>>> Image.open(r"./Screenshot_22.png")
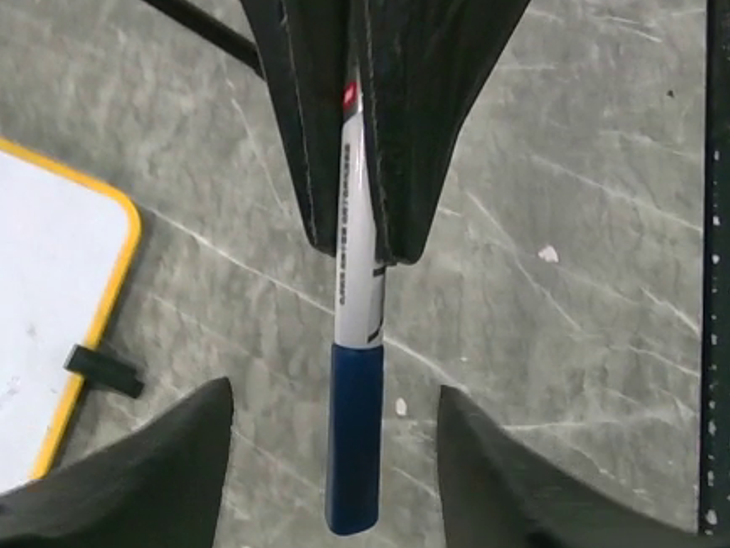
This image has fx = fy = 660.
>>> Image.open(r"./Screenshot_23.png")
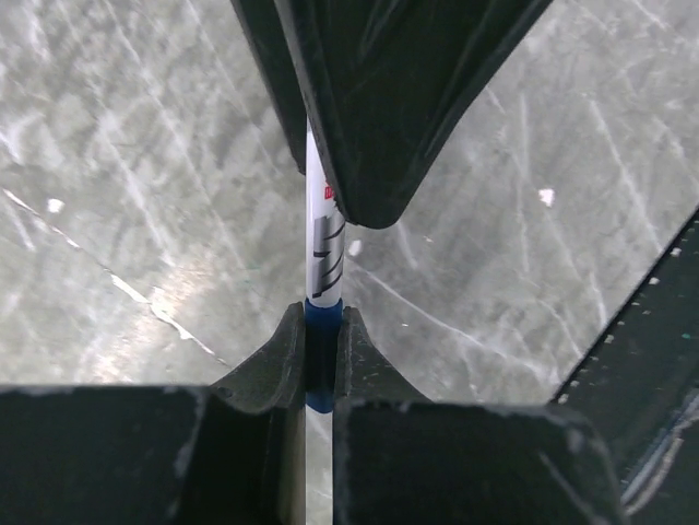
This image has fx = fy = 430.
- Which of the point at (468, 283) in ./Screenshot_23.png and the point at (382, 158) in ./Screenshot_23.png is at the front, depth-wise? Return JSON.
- {"value": "point at (382, 158) in ./Screenshot_23.png"}
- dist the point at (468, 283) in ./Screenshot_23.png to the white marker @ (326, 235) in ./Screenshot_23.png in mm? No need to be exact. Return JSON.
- {"value_mm": 133}
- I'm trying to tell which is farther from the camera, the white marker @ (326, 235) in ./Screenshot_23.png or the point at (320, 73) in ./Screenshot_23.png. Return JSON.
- {"value": "white marker @ (326, 235) in ./Screenshot_23.png"}
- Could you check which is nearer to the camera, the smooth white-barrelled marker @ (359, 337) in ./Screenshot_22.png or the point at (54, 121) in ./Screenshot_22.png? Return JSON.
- {"value": "smooth white-barrelled marker @ (359, 337) in ./Screenshot_22.png"}
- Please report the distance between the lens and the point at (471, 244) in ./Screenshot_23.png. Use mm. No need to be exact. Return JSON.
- {"value_mm": 221}
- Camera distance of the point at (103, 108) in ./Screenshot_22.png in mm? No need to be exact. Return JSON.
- {"value_mm": 416}
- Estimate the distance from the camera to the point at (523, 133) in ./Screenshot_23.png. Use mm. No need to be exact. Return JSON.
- {"value_mm": 224}
